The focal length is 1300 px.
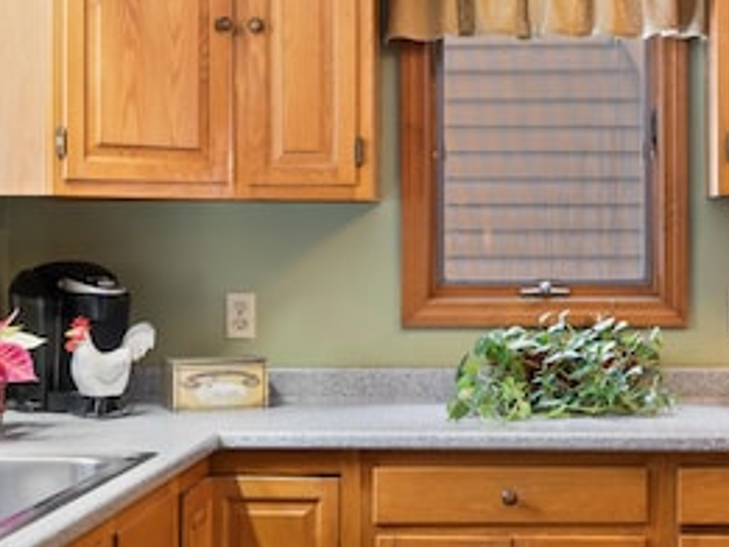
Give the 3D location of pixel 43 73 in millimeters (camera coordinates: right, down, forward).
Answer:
(-660, -417, 2813)

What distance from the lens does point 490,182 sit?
10.6ft

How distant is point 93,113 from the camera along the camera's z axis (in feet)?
9.30

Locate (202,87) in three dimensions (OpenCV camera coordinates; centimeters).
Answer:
(-36, -42, 297)

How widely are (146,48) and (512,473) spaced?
1204mm

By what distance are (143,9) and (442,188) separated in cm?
85

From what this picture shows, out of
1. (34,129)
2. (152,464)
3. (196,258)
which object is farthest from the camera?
(196,258)

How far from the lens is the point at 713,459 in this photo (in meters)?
2.59

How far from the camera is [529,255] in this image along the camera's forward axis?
3239mm

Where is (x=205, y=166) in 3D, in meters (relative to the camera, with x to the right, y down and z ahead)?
(-0.35, -0.24, 2.97)

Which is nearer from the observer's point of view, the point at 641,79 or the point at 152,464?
the point at 152,464

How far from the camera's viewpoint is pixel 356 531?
2716mm

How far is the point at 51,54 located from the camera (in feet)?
9.20

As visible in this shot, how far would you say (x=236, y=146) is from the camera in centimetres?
299

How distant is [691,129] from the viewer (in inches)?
124

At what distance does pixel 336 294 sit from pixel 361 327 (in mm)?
105

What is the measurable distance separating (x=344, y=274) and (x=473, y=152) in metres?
0.45

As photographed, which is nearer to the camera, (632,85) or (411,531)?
(411,531)

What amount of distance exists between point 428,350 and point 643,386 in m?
0.60

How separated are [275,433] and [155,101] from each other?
2.56 feet

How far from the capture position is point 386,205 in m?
3.27

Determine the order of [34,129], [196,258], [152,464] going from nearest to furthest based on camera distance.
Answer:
[152,464], [34,129], [196,258]

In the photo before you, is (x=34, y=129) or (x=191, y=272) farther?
(x=191, y=272)
